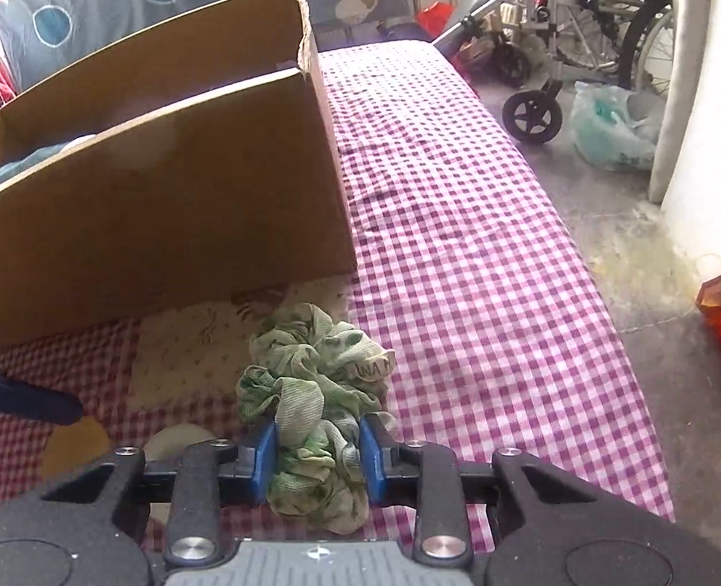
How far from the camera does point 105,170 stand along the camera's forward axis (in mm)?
160

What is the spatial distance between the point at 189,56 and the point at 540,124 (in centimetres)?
94.9

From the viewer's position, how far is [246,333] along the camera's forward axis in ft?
0.72

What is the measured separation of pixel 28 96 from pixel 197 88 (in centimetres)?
20.3

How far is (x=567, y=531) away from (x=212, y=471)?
0.225ft

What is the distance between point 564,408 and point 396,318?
94mm

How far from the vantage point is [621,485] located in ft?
0.49

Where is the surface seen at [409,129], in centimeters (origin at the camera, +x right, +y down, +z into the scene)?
(4.1, -12.9, 32.1)

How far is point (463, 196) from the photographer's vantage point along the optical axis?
267mm

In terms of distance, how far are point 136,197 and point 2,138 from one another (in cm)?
36.5

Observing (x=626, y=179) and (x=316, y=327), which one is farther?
(x=626, y=179)

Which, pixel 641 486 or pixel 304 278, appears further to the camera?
pixel 304 278

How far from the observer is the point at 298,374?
0.14m

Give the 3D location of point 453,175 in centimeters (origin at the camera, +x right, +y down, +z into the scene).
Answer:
(6.4, -8.0, 28.2)

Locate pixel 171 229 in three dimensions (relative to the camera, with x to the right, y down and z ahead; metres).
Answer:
(-0.091, -0.032, 0.192)

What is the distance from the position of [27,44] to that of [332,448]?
215.2 centimetres

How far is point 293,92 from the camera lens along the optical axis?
0.15m

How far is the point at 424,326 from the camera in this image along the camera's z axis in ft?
0.69

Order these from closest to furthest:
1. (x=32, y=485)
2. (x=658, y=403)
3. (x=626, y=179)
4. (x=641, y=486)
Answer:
(x=641, y=486), (x=32, y=485), (x=658, y=403), (x=626, y=179)

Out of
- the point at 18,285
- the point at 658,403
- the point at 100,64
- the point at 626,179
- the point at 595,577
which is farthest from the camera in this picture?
the point at 626,179

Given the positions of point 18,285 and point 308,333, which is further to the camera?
point 18,285

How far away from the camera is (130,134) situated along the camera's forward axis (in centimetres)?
15.0

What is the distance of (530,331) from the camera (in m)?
0.20
